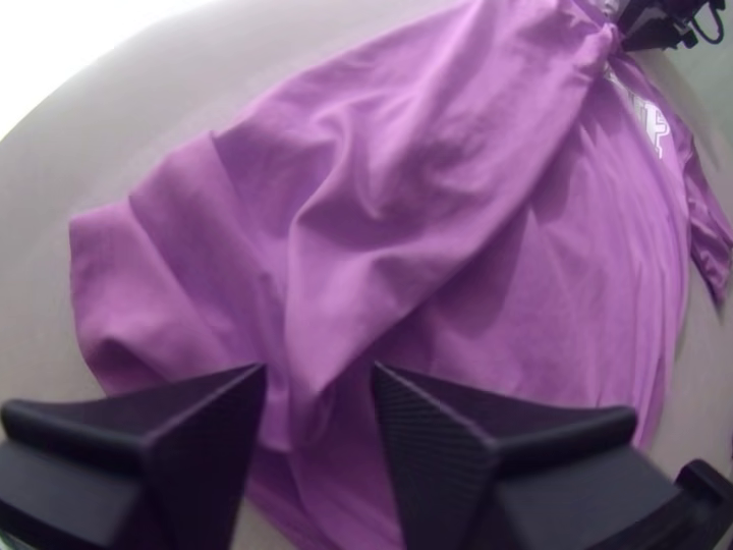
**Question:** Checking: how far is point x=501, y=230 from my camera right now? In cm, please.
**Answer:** 16.5 cm

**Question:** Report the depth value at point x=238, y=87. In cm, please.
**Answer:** 17.6 cm

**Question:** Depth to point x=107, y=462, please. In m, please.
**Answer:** 0.032 m

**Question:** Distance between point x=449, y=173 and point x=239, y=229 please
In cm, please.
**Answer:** 10.1 cm

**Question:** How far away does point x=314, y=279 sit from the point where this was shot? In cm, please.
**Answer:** 13.2 cm

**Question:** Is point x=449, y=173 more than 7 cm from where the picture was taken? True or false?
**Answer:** true

